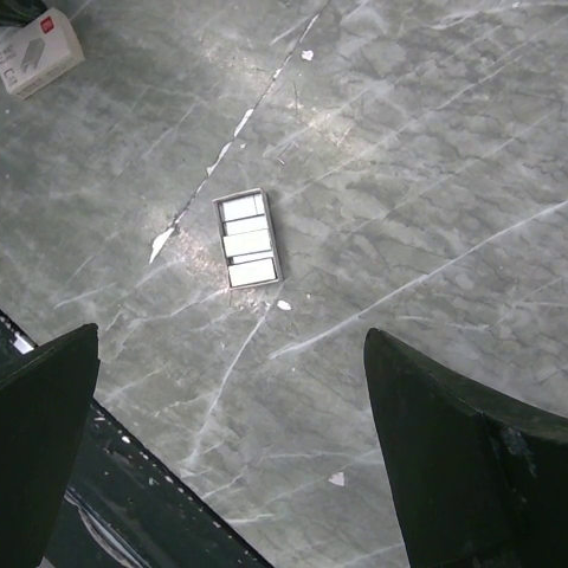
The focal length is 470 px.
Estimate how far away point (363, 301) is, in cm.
26.1
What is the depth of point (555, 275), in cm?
23.3
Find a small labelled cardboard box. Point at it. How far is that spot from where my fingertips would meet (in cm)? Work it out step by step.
Where the fingertips would meet: at (229, 339), depth ≈ 14.9 cm
Small labelled cardboard box: at (44, 50), depth ≈ 29.4 cm
Forward = object depth − fingertip depth = 29.4 − 14.9 = 14.5 cm
Right of the fingertips ≈ -12.3 cm
Down from the fingertips ≈ -16.6 cm
Distance = √(forward² + right² + down²) = √(14.5² + (-12.3)² + (-16.6)²) = 25.2 cm
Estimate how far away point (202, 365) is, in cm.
29.1
